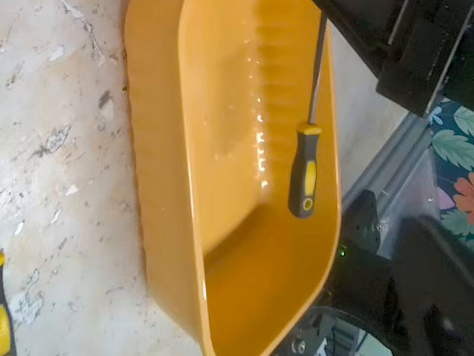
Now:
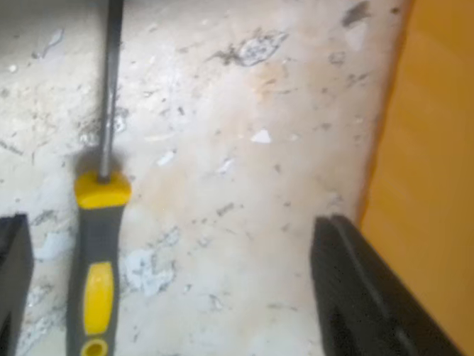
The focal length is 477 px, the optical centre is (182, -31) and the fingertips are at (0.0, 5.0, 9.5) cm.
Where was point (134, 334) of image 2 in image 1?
[26, 354]
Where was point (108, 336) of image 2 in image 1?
[12, 354]
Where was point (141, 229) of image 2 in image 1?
[15, 280]
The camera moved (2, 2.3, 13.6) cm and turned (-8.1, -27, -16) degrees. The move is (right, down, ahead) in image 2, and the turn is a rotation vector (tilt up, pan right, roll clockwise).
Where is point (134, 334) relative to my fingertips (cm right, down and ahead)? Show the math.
Same point in image 1: (26, 354)
Lens distortion: small
Without the rotation = (26, 354) rotated by (8.1, 27, 16) degrees = (182, 212)
Shift in y = 212 − 334 = -122 px
Pixels from centre = 212 − (-31) = 243 px
Depth = (focal length × move down − pixels from centre × move ahead) / shift = (477 × 2.3 − 243 × 13.6) / (-122) = (1097.1 − 3304.8) / (-122) = -2207.7 / (-122) = 18.1 cm
Right of the camera ≈ -1.8 cm
Down from the camera ≈ 13.0 cm
From the fingertips = (right, down, depth) − fingertips = (-1.8, 13.0, 18.1) − (0.0, 5.0, 9.5) = (-1.8, 8.0, 8.6) cm
If I closed now, would that point be between the fingertips? no
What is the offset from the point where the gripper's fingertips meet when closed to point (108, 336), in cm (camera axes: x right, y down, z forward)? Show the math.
Same point in image 1: (12, 354)
Lens distortion: small
Without the rotation = (12, 354) rotated by (8.1, 27, 16) degrees = (172, 206)
Shift in y = 206 − 336 = -130 px
Pixels from centre = 206 − (-31) = 237 px
Depth = (focal length × move down − pixels from centre × move ahead) / shift = (477 × 2.3 − 237 × 13.6) / (-130) = (1097.1 − 3223.2) / (-130) = -2126.1 / (-130) = 16.4 cm
Right of the camera ≈ -2.5 cm
Down from the camera ≈ 11.9 cm
From the fingertips = (right, down, depth) − fingertips = (-2.5, 11.9, 16.4) − (0.0, 5.0, 9.5) = (-2.5, 6.9, 6.9) cm
If I closed now, would that point be between the fingertips? no
